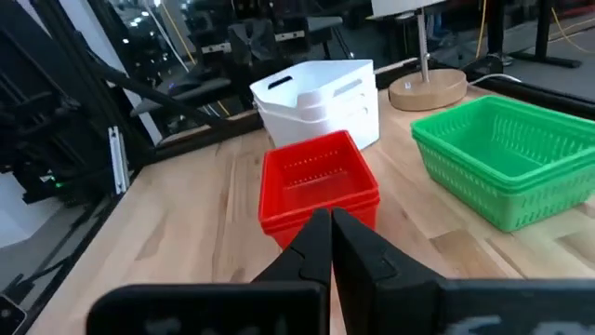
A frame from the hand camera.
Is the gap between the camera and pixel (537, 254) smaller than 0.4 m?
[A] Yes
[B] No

A

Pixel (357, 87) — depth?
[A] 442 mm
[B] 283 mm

A

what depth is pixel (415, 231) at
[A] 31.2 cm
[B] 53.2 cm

A

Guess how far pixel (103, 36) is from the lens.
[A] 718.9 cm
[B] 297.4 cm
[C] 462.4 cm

B

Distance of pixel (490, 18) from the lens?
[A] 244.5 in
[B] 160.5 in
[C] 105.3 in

C

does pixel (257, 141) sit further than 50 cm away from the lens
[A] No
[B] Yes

B

